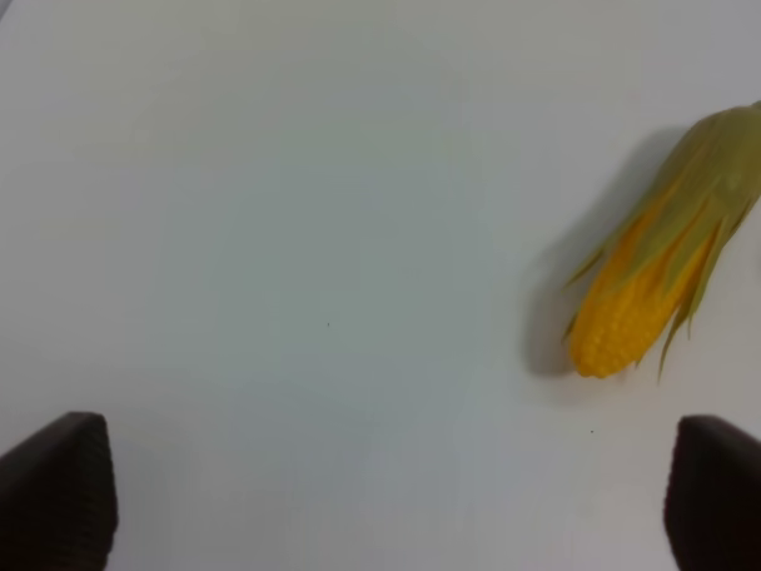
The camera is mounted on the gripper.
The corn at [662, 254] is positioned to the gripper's right.
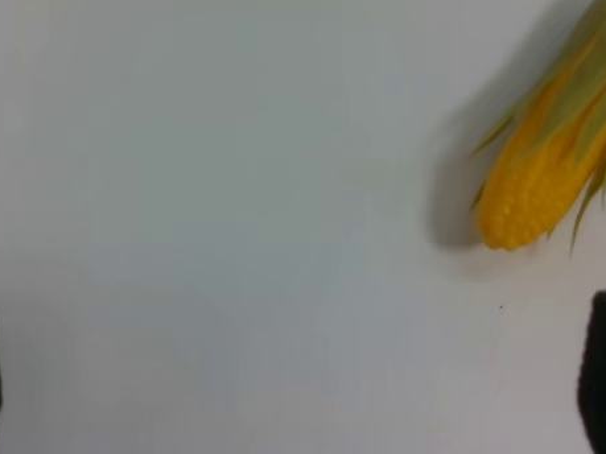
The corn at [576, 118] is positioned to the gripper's right.
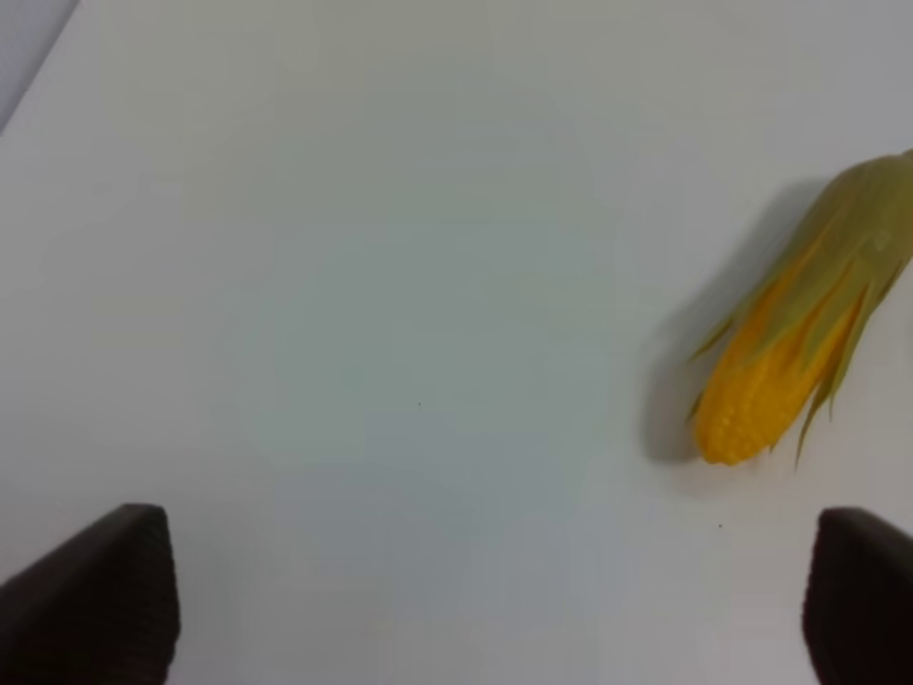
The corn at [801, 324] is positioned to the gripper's right.
